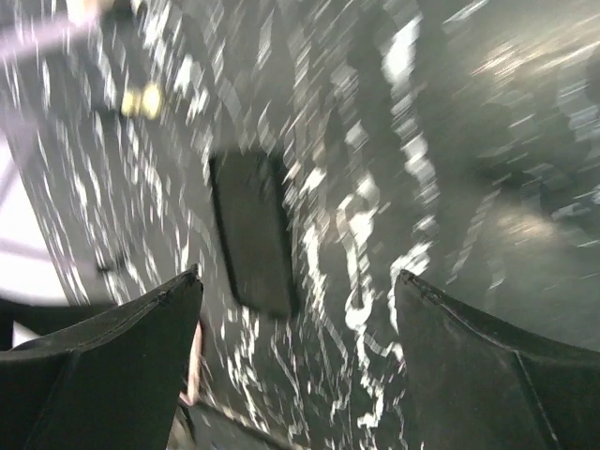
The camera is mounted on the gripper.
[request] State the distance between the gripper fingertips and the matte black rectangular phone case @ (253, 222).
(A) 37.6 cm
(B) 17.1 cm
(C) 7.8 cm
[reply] (B) 17.1 cm
